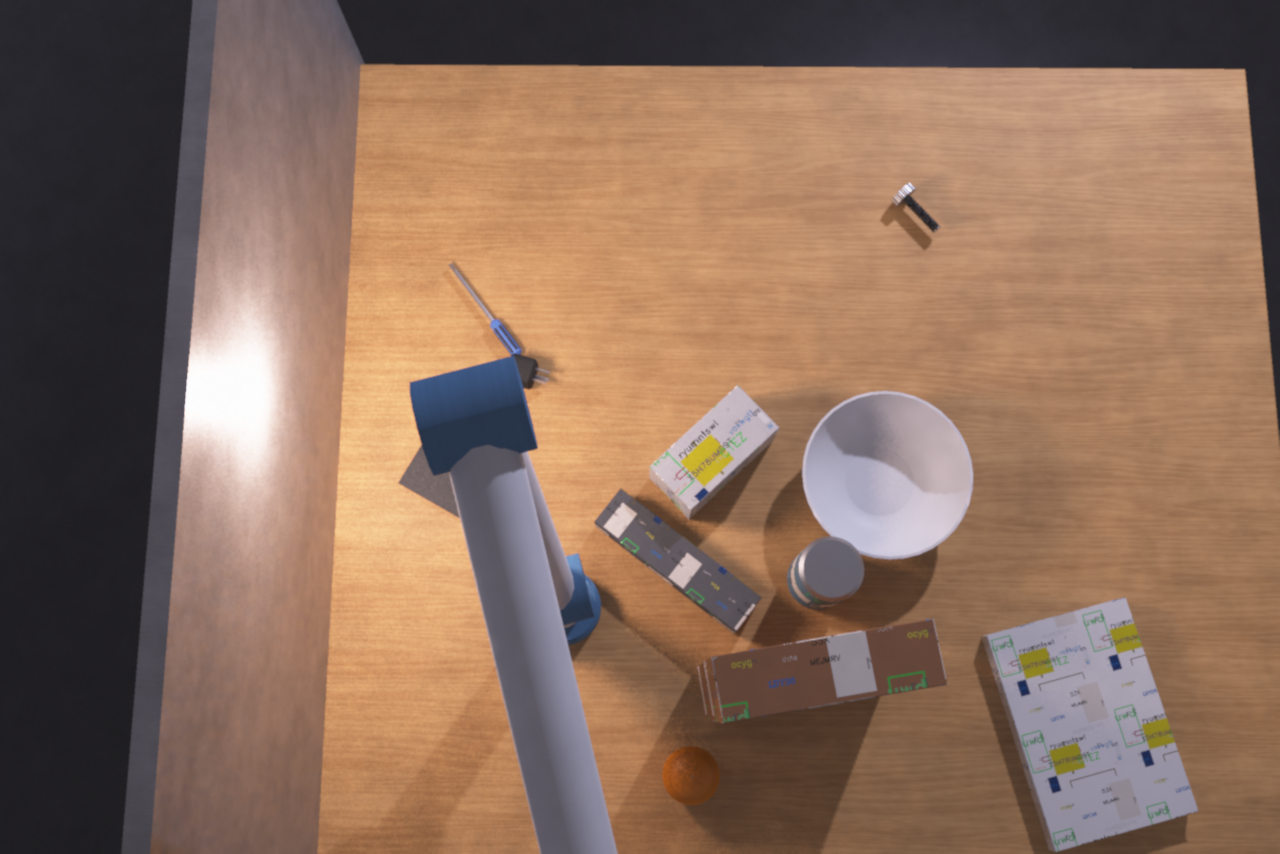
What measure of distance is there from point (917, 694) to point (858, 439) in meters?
0.284

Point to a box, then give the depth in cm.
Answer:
[713,452], 141.2 cm

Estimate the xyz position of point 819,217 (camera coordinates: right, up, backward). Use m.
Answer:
(0.208, 0.243, -1.542)

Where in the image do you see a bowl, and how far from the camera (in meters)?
[887,474], 1.476 meters

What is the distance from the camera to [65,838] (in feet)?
7.483

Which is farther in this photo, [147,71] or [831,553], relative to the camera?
[147,71]

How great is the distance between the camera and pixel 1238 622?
4.742 ft

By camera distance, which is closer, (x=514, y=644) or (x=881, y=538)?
(x=514, y=644)

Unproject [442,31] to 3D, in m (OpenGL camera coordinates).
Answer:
(-0.384, 0.768, -2.586)

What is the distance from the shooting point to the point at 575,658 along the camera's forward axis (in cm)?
144.0

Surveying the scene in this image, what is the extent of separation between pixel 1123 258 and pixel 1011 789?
612mm

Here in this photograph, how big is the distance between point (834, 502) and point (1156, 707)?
399 millimetres

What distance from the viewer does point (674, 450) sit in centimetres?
141.2

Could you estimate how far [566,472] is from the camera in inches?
58.34

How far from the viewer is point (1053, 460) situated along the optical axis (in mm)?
1482

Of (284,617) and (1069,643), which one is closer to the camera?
(284,617)

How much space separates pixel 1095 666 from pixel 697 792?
0.445m

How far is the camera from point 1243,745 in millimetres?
1419

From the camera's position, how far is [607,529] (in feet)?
4.682
